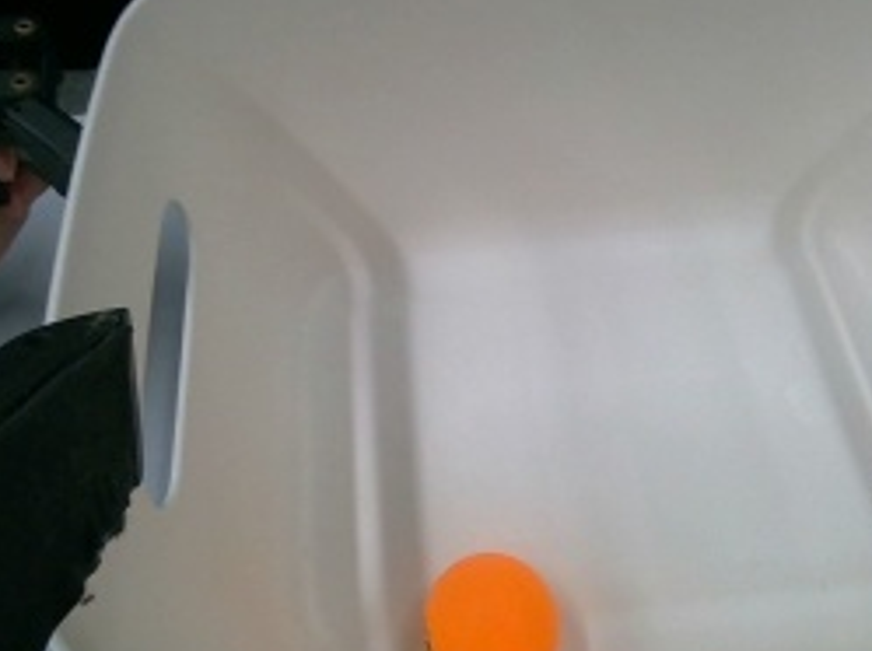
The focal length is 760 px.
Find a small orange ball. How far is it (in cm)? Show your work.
Location: (488, 607)
Edges: (428, 623), (558, 623)
Span in pixels = 558 - 428 = 130 px
Physical span ~ 4.1 cm
Distance from the camera = focal length * physical span / span in pixels = 760 * 4.1 / 130 = 24.0 cm
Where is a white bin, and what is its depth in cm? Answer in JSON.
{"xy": [586, 159], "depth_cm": 28.6}
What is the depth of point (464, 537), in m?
0.262
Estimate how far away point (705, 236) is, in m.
0.320
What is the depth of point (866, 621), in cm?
24.2
